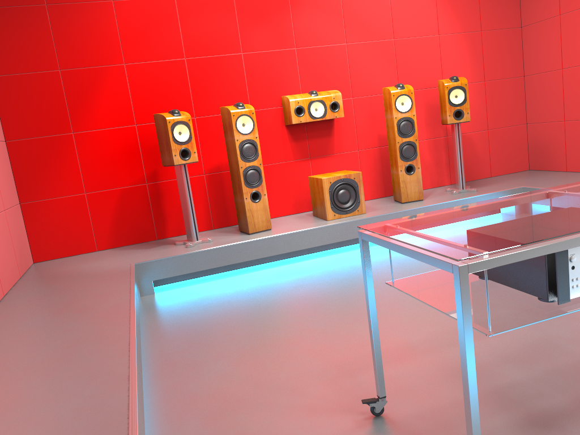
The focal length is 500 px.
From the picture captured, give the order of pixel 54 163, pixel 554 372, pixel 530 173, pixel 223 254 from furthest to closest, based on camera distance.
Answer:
pixel 530 173 → pixel 54 163 → pixel 223 254 → pixel 554 372

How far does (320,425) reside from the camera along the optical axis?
178cm

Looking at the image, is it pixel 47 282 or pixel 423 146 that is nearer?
pixel 47 282

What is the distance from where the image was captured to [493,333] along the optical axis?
1234 mm

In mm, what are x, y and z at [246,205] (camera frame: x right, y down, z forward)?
(-351, -97, 4019)

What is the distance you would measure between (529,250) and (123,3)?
12.8ft

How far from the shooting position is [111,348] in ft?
6.86

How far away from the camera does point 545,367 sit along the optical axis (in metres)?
1.95

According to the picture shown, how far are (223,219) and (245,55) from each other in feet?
4.80

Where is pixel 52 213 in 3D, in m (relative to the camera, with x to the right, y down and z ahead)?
(-1.95, -0.03, 4.12)

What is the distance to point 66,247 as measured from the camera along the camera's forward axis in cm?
418

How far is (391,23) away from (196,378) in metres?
3.88

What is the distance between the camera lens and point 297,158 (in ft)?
15.4

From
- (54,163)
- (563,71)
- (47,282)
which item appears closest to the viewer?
(47,282)

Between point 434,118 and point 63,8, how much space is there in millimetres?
3480

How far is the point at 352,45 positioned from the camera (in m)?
4.71

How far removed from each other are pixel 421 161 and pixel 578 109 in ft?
4.95

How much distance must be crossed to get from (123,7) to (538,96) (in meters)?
4.10

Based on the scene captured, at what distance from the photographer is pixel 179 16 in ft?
13.9

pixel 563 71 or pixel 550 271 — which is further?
pixel 563 71

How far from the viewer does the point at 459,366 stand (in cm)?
205

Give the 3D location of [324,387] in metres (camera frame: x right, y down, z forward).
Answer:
(0.14, 0.69, 2.03)

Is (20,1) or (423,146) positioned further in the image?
(423,146)
